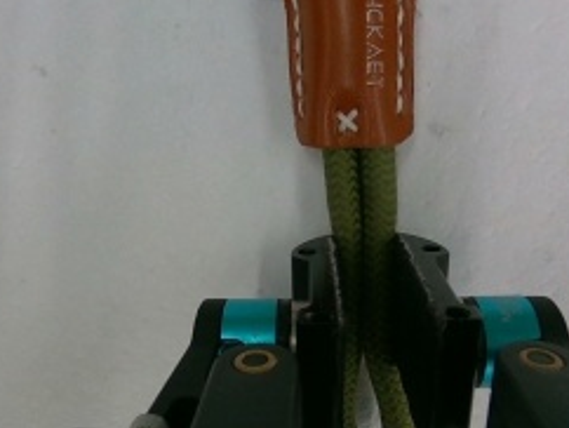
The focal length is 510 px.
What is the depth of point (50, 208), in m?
0.10
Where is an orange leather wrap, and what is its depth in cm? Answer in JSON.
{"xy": [349, 12], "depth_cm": 8.6}
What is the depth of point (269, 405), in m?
0.06
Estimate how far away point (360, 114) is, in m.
0.09
